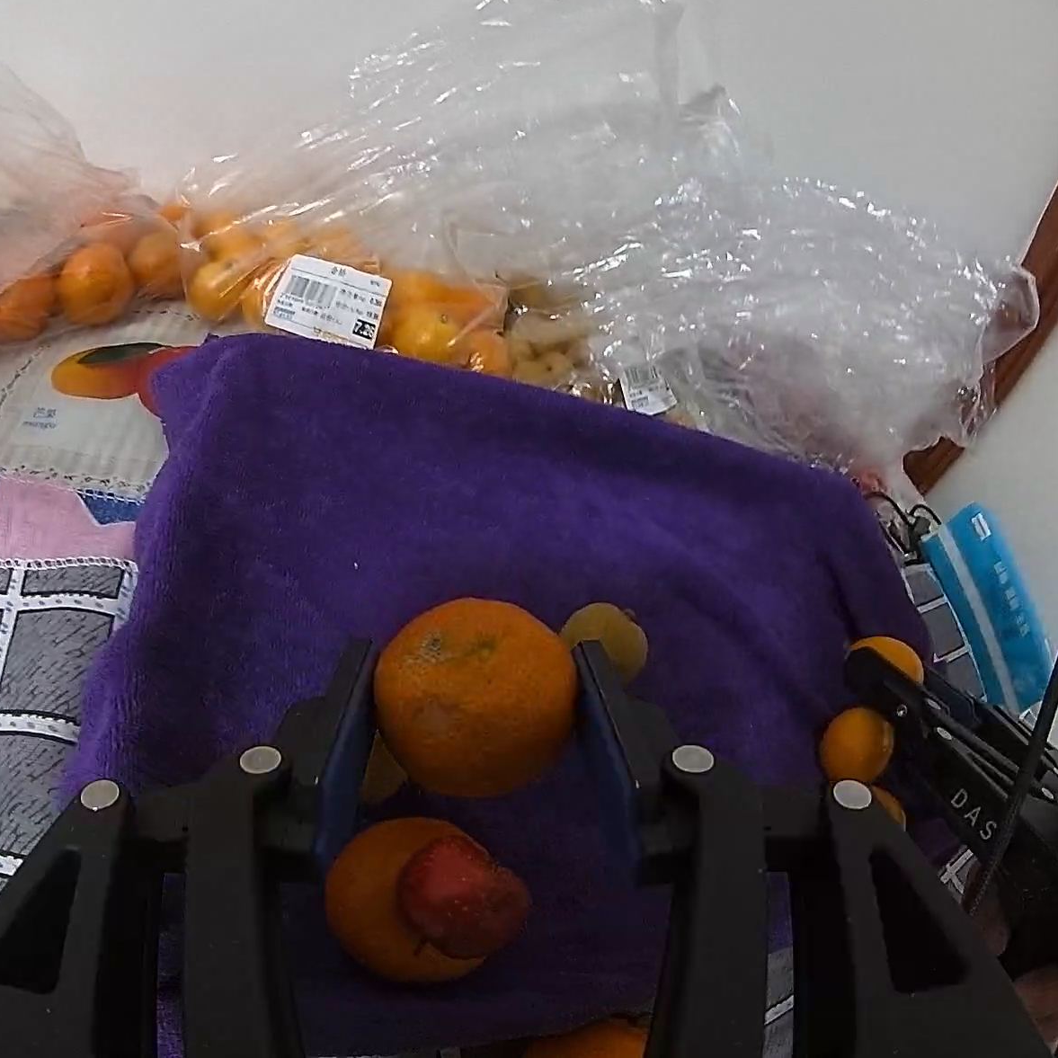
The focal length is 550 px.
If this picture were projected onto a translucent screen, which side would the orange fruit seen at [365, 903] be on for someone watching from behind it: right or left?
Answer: right
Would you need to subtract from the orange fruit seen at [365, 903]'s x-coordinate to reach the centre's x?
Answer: no
